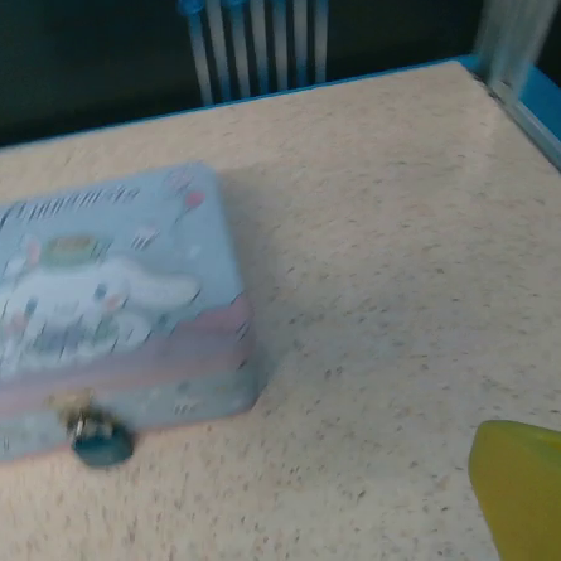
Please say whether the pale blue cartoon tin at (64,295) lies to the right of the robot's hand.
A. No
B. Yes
A. No
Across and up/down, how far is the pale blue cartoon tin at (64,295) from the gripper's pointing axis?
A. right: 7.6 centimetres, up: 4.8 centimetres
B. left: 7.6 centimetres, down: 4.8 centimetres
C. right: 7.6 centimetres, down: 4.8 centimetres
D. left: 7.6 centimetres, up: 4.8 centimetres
B. left: 7.6 centimetres, down: 4.8 centimetres
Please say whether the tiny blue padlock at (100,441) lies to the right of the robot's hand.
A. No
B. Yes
A. No
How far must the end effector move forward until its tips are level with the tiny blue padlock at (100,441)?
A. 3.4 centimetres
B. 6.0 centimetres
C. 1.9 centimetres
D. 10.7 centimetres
D. 10.7 centimetres
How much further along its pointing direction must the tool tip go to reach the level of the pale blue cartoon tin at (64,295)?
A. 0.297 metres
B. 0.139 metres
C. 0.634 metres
B. 0.139 metres
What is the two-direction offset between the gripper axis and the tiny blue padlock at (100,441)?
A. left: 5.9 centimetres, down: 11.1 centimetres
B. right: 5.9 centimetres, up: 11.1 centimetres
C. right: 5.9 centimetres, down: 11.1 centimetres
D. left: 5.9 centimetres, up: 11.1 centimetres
A. left: 5.9 centimetres, down: 11.1 centimetres
